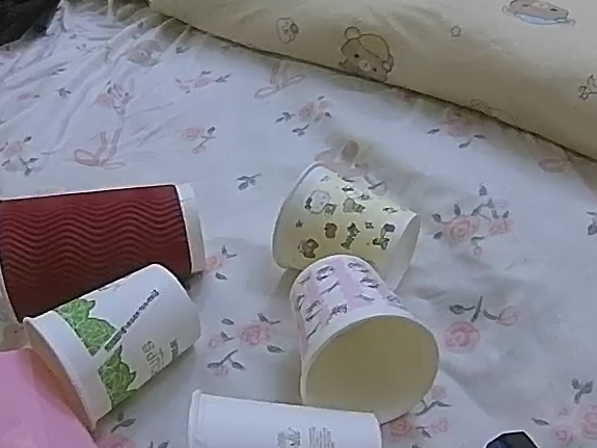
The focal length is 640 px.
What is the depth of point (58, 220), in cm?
38.3
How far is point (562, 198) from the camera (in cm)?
37.4
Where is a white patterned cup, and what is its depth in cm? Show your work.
Position in the image: (364, 354)
Endpoints: (299, 344), (431, 331)
Size in the image = √((431 - 299)² + (344 - 331)²) = 133 px
Physical size ≈ 6.3 cm
Depth = focal length · physical size / size in the image = 640 · 6.3 / 133 = 30.3 cm
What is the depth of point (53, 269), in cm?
37.7
